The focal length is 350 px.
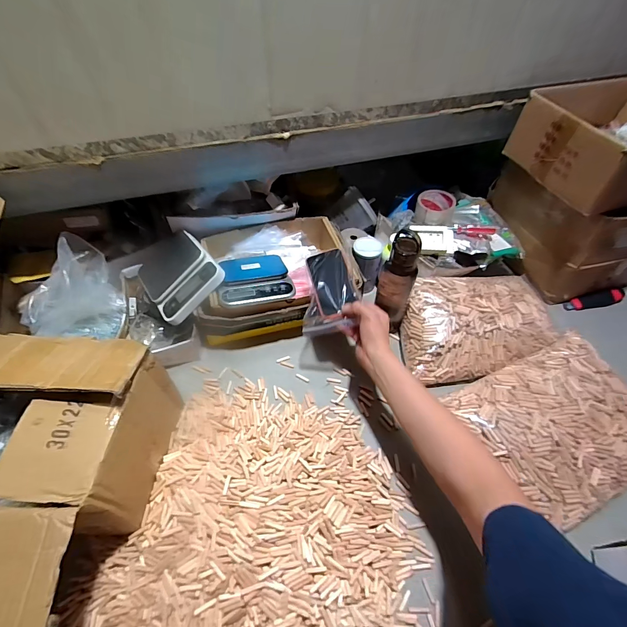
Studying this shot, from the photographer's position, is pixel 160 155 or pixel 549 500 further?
pixel 160 155

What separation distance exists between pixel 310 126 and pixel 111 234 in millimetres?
502

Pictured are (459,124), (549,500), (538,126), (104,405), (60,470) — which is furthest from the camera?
(459,124)

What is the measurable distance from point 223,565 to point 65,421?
27.8 centimetres

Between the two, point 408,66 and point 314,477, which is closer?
point 314,477

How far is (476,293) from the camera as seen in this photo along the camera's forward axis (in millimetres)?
742

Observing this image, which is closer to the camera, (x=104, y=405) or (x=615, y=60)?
(x=104, y=405)

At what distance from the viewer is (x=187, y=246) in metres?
0.706

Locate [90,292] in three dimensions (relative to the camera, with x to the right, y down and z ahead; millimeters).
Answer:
(-433, -41, 671)

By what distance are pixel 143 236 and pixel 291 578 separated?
0.785 metres

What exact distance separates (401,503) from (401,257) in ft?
1.371

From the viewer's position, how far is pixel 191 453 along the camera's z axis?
575 mm

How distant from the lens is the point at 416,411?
0.473 m

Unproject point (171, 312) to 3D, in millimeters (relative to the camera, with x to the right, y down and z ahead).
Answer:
(-273, -2, 664)

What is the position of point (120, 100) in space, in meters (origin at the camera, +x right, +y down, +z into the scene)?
(-0.301, -0.332, 0.539)

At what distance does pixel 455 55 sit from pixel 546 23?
23.9 centimetres

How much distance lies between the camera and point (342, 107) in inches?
26.73

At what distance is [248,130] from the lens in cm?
62.8

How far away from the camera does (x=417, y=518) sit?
547mm

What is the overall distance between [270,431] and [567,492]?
48.5cm

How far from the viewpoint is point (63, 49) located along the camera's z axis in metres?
0.472

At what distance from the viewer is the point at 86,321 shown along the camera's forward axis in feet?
2.253

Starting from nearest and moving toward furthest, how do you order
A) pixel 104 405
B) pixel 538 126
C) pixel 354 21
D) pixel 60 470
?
pixel 60 470 → pixel 104 405 → pixel 354 21 → pixel 538 126
